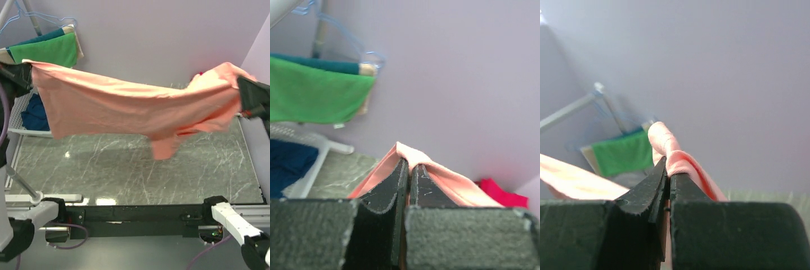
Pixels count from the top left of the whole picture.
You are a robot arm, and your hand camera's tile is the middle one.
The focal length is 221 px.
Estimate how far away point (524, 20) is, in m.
0.56
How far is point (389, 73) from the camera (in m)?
0.64
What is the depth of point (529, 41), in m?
0.60
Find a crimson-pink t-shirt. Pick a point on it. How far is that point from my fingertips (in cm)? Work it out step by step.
Where the fingertips would meet: at (412, 162), depth: about 14.9 cm
Crimson-pink t-shirt: at (502, 194), depth: about 98.4 cm
Forward = object depth - fingertip depth = 98.4 - 14.9 = 83.5 cm
Right of the fingertips: about 36.7 cm
Down from the fingertips: about 24.2 cm
Total distance = sqrt(forward^2 + right^2 + down^2) = sqrt(83.5^2 + 36.7^2 + 24.2^2) = 94.4 cm
